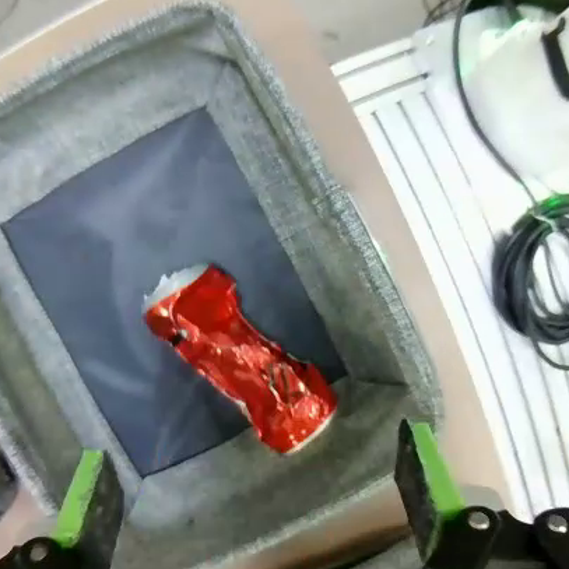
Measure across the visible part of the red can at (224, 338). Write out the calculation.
True size ≈ 12.9 cm
Edges: (163, 276), (319, 433)
Apparent size = sqrt((319 - 163)^2 + (433 - 276)^2) = 221 px
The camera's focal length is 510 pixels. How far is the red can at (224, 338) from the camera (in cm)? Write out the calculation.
Depth = focal length * true size / apparent size = 510 * 12.9 / 221 = 29.8 cm
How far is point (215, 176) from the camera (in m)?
0.32
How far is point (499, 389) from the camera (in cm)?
47.4
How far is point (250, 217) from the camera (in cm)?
32.3
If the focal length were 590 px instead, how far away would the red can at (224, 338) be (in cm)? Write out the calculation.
Depth = focal length * true size / apparent size = 590 * 12.9 / 221 = 34.4 cm
